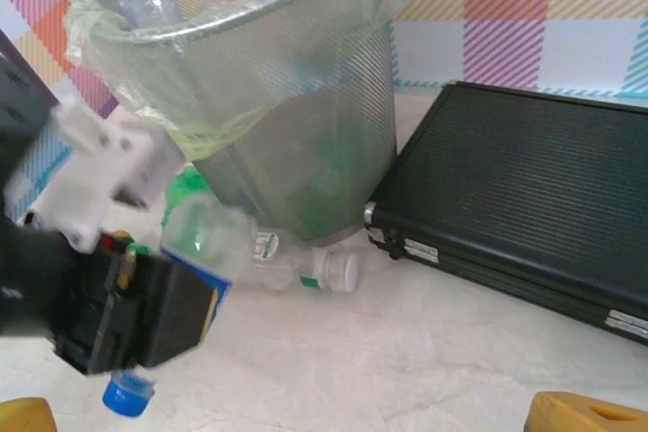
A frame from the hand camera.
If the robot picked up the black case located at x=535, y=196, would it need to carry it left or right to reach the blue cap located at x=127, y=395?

Left

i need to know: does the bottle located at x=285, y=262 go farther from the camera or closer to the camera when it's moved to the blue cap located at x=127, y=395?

Closer

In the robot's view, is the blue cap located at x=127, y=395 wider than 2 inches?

No

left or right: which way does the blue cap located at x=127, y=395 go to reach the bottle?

Right

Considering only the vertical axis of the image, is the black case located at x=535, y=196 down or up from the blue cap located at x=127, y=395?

Up

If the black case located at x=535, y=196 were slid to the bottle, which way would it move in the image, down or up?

Down

